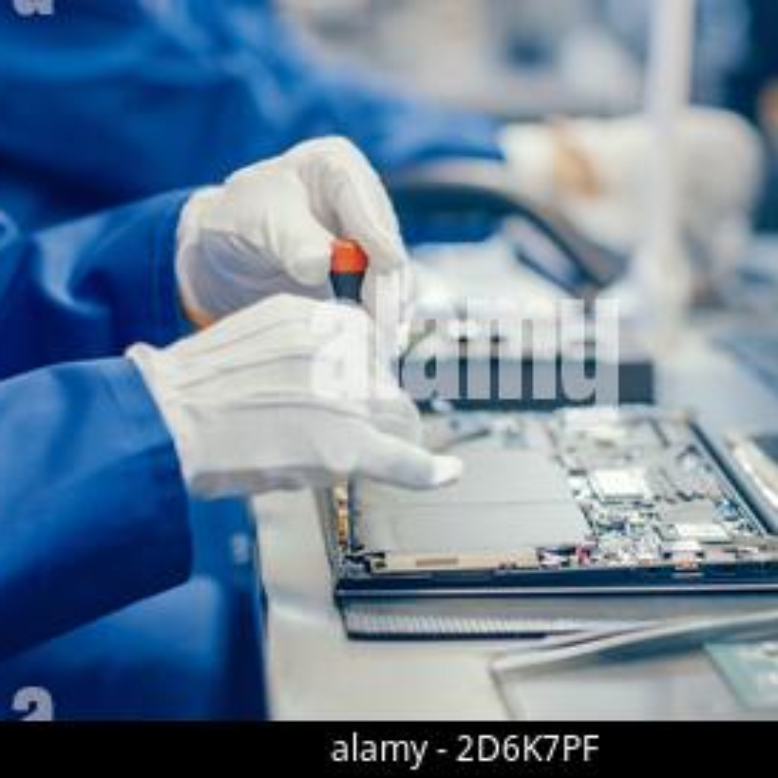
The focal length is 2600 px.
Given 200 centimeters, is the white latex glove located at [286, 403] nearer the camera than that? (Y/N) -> Y
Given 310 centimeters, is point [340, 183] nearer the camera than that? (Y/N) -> Y
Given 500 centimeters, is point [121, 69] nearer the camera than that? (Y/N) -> Y
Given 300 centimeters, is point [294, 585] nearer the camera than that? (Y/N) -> Y
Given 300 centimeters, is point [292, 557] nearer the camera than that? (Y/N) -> Y
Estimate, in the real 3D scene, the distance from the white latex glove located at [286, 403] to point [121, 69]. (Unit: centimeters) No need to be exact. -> Roughly 82 centimeters
